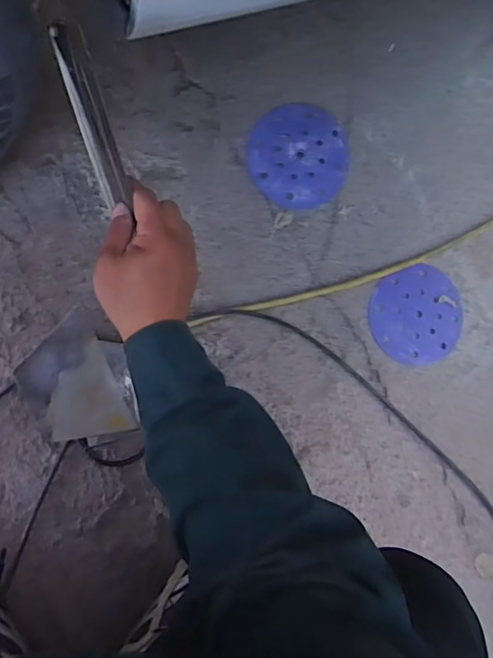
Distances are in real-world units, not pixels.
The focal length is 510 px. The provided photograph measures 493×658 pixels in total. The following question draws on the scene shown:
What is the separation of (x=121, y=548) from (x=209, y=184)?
0.512m

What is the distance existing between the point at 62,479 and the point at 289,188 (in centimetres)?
50.1

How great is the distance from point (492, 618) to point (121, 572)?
54.6cm

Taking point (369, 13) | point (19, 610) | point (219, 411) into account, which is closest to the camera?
point (219, 411)

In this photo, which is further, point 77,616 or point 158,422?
point 77,616

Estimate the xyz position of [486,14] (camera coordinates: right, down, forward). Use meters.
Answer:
(0.353, -0.463, 0.753)

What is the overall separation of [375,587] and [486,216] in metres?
0.609

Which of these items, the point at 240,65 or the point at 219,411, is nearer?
the point at 219,411

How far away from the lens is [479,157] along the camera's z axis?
30.57 inches

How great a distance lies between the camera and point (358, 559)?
14.42 inches

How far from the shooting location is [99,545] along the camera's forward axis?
682mm

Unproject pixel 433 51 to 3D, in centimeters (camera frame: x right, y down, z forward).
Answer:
(27.4, -40.7, 74.8)

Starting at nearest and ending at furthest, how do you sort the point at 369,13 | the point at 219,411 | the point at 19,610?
1. the point at 219,411
2. the point at 19,610
3. the point at 369,13

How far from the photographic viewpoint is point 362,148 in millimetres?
731

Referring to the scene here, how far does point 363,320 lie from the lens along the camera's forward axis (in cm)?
72.7

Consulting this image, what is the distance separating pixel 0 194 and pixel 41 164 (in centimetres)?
6.9

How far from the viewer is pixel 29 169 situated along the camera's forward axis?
0.675 m

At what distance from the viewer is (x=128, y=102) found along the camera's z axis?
0.678m

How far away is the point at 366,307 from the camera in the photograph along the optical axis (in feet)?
2.387

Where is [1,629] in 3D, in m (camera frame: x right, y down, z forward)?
(-0.291, 0.356, 0.593)

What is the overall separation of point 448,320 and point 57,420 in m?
0.558

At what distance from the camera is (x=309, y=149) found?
707mm
